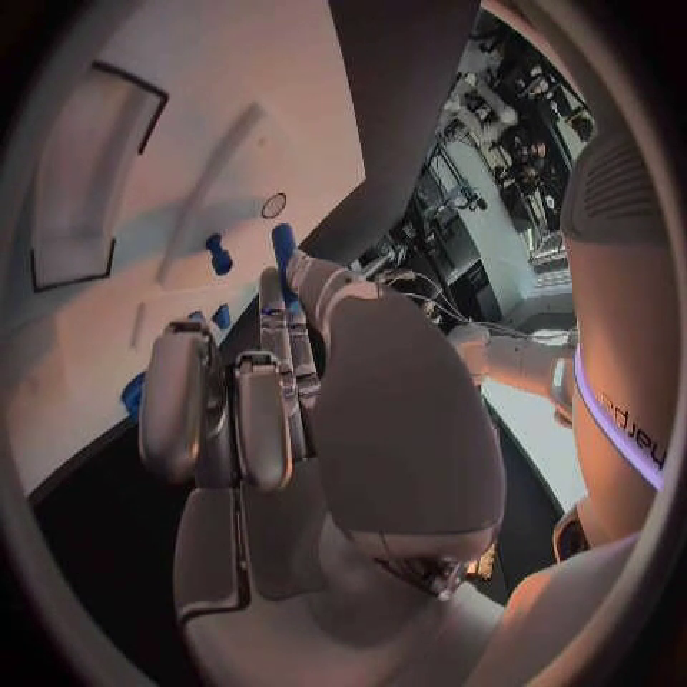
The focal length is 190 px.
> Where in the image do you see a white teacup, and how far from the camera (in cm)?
No white teacup in this image
